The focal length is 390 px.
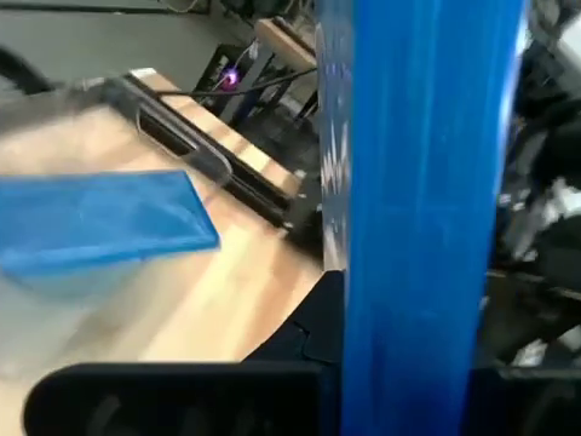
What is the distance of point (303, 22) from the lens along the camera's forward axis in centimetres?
207.4

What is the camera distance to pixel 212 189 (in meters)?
0.57

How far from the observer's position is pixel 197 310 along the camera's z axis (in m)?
0.40

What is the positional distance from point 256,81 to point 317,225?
1618 mm

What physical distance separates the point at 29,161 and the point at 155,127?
0.20 meters

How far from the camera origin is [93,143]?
49.2 centimetres

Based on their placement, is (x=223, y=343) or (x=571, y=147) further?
(x=223, y=343)

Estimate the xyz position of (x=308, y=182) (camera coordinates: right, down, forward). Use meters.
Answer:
(0.032, -0.063, 0.692)

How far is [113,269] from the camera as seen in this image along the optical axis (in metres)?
0.38

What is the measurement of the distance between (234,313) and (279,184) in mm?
309

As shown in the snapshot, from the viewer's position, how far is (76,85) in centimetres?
51.0

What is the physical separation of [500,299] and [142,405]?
0.940 feet

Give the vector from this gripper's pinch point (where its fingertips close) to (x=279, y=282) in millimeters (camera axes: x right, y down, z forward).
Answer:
(-31, 64, 402)

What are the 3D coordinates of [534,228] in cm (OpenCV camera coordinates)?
(18.8, 0.8, 28.9)

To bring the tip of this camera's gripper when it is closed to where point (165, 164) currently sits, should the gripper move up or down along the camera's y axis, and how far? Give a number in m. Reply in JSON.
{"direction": "up", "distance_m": 0.094}

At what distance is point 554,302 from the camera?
0.25 meters

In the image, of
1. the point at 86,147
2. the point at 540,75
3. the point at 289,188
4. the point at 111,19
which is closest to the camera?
the point at 540,75

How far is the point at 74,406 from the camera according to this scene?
0.120ft

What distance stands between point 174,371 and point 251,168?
62.3 cm

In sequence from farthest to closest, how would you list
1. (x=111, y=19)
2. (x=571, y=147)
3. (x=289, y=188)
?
(x=111, y=19)
(x=289, y=188)
(x=571, y=147)

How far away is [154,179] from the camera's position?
36.9cm

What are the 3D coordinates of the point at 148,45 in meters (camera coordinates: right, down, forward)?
(-1.036, -1.262, 2.930)

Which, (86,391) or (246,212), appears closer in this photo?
(86,391)

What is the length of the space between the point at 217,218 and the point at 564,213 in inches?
15.50

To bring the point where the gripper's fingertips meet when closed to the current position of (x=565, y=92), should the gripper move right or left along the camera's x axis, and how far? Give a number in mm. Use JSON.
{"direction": "right", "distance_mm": 203}

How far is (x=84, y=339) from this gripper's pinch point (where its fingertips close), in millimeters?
286
